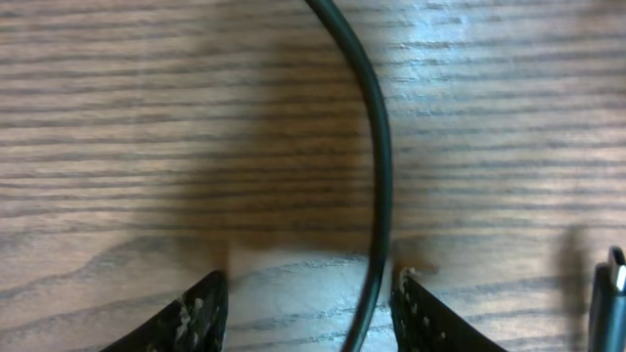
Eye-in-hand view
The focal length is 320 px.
Say the depth of the spot at pixel (x=472, y=185). Measure in centimetres. Roughly is fine. Digits only. Answer: 9
Tell me the distance from the camera to the spot at pixel (x=413, y=270). Measure in centimetres. Roughly is fine. Digits only. Answer: 10
Would the spot at pixel (x=168, y=296) be more than 5 centimeters from the camera in this shot? Return a boolean. Answer: true
Give me the depth of the spot at pixel (x=267, y=190). Measure in centimetres. Roughly is fine. Digits only. Answer: 9
For this image, determine the depth of the spot at pixel (x=144, y=241). Measure in centimetres. Roughly is fine. Digits only. Answer: 10
